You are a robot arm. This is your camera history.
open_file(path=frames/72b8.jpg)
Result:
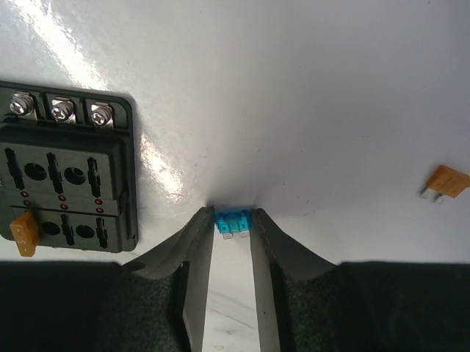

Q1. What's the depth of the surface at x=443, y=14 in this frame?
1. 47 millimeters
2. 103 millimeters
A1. 2

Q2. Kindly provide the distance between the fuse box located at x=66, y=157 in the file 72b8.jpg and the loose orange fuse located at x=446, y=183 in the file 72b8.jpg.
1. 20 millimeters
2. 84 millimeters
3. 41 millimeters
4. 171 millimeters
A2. 4

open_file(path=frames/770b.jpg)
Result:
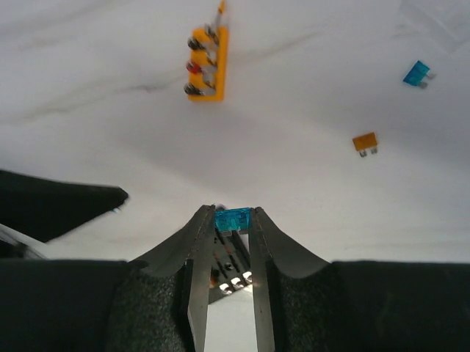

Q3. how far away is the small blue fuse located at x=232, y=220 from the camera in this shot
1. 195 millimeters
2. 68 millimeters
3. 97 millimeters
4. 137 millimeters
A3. 4

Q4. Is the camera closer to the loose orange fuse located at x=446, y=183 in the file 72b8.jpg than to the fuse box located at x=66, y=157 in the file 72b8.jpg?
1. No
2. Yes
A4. 1

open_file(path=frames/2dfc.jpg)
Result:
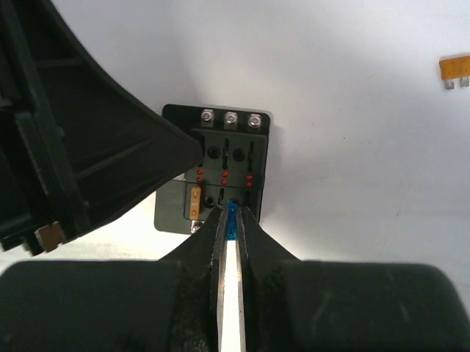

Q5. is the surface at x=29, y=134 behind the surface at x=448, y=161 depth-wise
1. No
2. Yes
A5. 1

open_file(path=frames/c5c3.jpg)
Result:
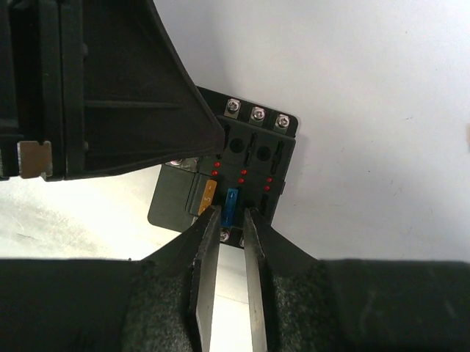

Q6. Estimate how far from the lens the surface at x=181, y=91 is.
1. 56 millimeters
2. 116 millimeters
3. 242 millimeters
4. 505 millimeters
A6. 2

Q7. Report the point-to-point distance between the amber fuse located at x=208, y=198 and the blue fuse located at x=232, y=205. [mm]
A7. 14 millimeters.

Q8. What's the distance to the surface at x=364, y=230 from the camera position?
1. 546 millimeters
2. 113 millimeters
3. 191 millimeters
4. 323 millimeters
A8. 3

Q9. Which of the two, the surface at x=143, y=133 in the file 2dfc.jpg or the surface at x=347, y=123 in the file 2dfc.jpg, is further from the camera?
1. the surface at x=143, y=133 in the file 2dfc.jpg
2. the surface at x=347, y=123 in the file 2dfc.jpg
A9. 2

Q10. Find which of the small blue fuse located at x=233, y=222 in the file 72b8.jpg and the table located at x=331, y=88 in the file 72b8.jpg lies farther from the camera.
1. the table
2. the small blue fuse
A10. 2

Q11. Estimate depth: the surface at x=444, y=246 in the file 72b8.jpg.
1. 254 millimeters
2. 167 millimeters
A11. 2

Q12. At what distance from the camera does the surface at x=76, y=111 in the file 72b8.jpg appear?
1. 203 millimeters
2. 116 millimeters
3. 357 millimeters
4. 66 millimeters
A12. 2

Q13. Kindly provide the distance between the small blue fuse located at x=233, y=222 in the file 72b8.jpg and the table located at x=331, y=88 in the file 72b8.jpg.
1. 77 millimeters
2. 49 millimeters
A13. 1

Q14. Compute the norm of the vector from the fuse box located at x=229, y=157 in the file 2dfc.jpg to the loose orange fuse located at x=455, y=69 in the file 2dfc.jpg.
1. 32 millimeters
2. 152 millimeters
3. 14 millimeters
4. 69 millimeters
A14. 2

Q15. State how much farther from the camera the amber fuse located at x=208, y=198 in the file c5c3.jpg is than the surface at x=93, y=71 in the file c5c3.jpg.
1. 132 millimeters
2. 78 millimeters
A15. 2

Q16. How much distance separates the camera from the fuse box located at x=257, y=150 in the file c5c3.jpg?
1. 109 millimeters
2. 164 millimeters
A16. 2

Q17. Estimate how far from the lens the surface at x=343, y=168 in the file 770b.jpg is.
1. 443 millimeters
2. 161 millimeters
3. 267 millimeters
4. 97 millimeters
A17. 3

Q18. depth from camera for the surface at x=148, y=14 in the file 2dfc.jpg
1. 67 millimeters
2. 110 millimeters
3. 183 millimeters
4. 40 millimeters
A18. 3

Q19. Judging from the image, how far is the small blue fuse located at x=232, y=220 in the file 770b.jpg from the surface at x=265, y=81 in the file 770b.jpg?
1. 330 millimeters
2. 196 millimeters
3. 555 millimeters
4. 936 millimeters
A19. 2

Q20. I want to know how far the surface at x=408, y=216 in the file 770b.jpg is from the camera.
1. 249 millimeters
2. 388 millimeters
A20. 1

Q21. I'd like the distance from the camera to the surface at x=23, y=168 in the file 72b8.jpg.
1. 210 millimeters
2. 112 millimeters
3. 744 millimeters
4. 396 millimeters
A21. 2

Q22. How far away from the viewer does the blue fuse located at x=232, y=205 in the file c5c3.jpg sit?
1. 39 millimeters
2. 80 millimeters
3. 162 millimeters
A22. 3

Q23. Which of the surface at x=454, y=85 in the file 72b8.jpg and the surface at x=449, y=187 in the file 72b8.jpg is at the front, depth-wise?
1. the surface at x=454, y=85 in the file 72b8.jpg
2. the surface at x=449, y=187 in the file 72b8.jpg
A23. 1

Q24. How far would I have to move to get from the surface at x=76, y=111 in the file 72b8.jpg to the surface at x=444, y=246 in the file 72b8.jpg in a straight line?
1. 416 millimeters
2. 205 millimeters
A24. 2

